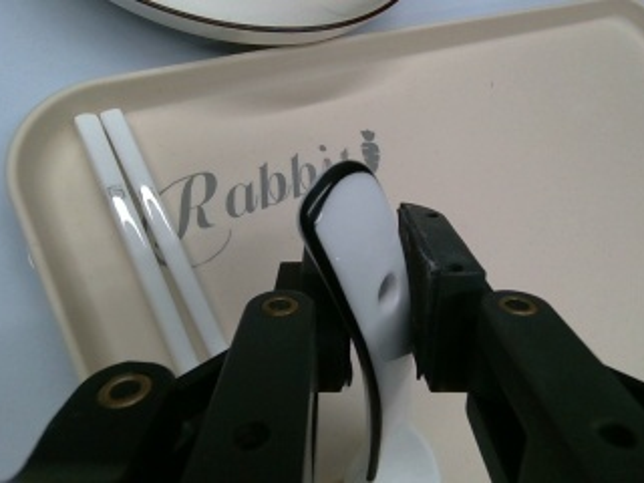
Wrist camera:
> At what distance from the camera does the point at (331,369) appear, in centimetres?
8.2 centimetres
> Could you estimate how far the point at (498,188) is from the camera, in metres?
0.202 metres
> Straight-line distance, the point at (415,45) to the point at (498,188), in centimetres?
7.9 centimetres
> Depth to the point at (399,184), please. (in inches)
7.2 inches
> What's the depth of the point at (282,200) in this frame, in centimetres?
16.5 centimetres
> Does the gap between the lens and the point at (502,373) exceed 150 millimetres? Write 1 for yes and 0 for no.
0
